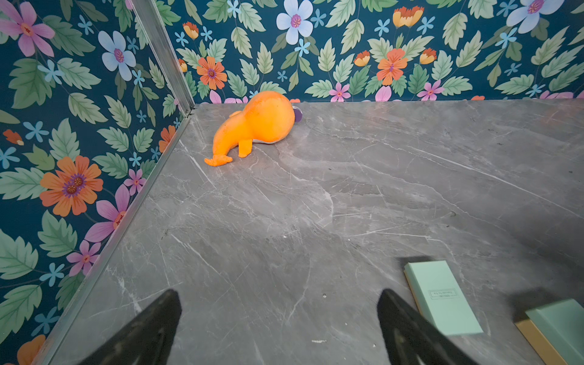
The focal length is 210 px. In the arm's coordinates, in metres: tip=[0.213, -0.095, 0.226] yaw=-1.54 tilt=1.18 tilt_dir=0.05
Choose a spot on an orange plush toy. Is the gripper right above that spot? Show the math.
Orange plush toy: pixel (264, 122)
Spot straight below the gripper: (291, 345)
Offset right in the image ~ -0.044 m
Offset up in the image ~ 0.354 m
Image right, in the arm's axes = (cos(yaw), sin(yaw)) = (cos(-1.54), sin(-1.54)) = (0.031, -1.000)
Image up, in the arm's axes = (-sin(yaw), cos(yaw)) = (1.000, 0.031)
Move = offset right * image right + offset up * image up = -0.044 * (0.031, -1.000) + 0.354 * (1.000, 0.031) = (0.353, 0.055) m
New position = tip + move = (0.213, -0.095) + (0.353, 0.055) = (0.566, -0.040) m
Length of the move = sqrt(0.353**2 + 0.055**2) = 0.357 m
Lined up (within 0.02 m)? 0.357 >= 0.02, so no
